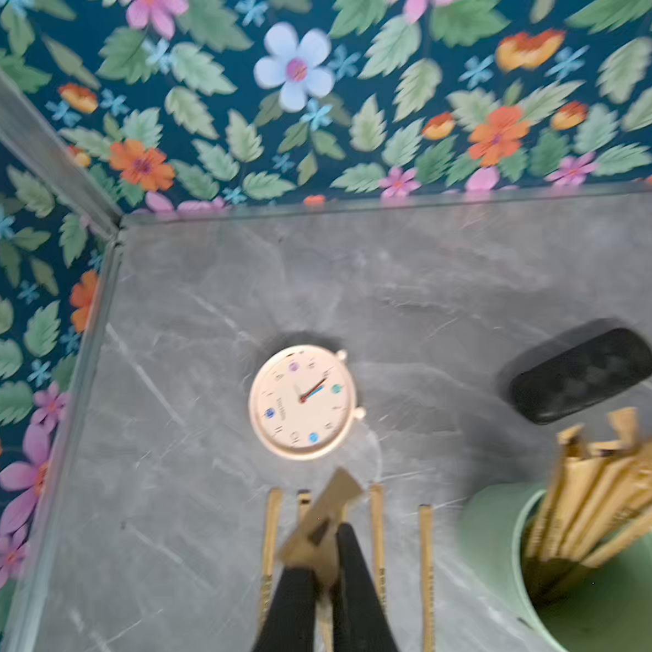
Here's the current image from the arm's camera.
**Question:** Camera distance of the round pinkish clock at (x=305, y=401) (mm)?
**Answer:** Close to 433 millimetres.

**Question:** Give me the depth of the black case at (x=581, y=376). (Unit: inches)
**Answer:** The depth is 15.9 inches.

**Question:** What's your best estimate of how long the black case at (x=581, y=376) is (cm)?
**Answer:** Roughly 16.5 centimetres at its longest.

